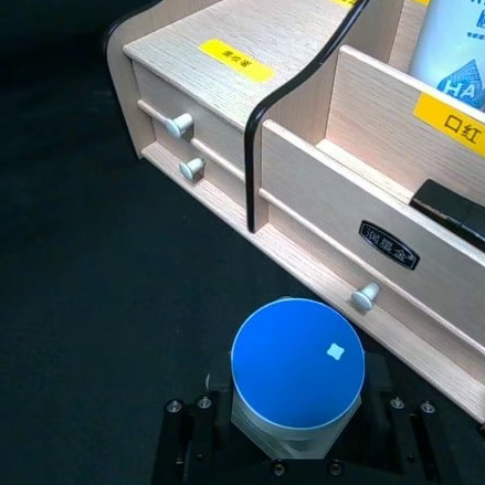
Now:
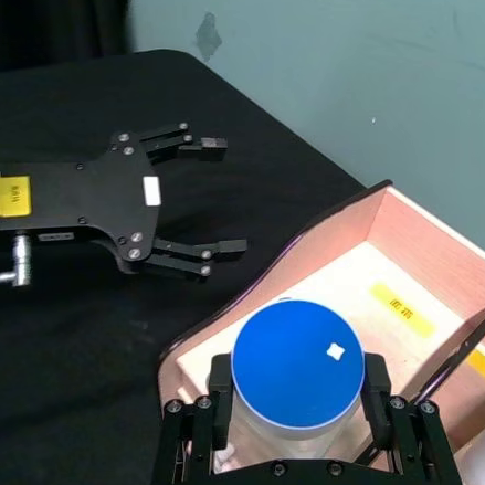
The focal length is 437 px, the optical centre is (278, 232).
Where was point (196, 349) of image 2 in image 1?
[141, 38]
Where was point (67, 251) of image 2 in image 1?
[24, 48]
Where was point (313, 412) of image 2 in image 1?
moved
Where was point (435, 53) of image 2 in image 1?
out of view
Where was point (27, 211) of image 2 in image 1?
out of view
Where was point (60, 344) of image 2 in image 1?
[28, 114]
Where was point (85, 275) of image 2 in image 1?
[45, 64]
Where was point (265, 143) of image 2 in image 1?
out of view
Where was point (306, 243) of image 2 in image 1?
out of view
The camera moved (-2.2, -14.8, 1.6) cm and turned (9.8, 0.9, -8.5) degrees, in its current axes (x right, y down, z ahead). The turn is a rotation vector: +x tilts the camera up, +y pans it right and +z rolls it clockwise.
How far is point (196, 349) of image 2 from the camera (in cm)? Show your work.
In image 1: (141, 38)
Lens distortion: small
Corrected for the turn = (141, 38) rotated by (-9.8, -0.9, 8.5) degrees = (165, 104)
Disparity in y = 104 − 349 = -245 px
Pixels from centre = 104 − 232 = -128 px
Depth = (focal length × move down − pixels from centre × move ahead) ÷ disparity = (437 × (-14.8) − (-128) × 1.6) ÷ (-245) = (-6467.6 − (-204.8)) ÷ (-245) = -6262.8 ÷ (-245) = 25.6 cm
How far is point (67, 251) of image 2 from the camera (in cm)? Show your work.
In image 1: (24, 48)
Lens distortion: small
Corrected for the turn = (24, 48) rotated by (-9.8, -0.9, 8.5) degrees = (54, 96)
Disparity in y = 96 − 251 = -155 px
Pixels from centre = 96 − 232 = -136 px
Depth = (focal length × move down − pixels from centre × move ahead) ÷ disparity = (437 × (-14.8) − (-136) × 1.6) ÷ (-155) = (-6467.6 − (-217.6)) ÷ (-155) = -6250 ÷ (-155) = 40.3 cm
